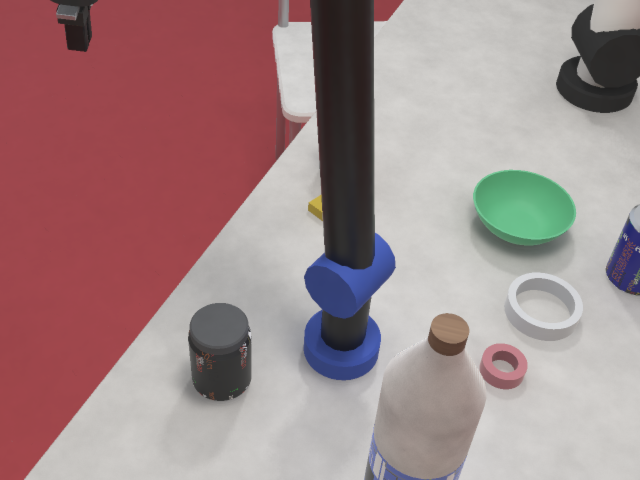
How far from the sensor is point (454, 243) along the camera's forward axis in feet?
3.72

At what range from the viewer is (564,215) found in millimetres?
1146

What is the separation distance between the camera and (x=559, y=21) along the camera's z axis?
158.9 cm

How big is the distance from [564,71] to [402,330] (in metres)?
0.64

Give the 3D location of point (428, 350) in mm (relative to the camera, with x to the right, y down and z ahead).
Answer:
(86, 87, 636)

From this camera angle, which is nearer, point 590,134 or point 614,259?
point 614,259

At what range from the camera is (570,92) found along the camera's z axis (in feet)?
4.52

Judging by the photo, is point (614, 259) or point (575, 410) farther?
point (614, 259)

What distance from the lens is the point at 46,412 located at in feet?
5.95

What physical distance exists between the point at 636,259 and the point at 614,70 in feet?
1.39

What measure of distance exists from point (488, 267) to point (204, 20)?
7.271 feet

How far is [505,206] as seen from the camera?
46.76 inches

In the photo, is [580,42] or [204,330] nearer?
[204,330]

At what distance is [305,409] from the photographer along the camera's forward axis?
36.60 inches

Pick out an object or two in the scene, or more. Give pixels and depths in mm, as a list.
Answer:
- bottle [427, 407]: 646 mm
- bowl [523, 207]: 1188 mm

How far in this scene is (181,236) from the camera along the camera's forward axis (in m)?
2.23

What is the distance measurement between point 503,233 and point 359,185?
14.94 inches

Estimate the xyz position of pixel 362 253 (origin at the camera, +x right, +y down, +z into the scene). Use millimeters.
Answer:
(44, 14, 840)
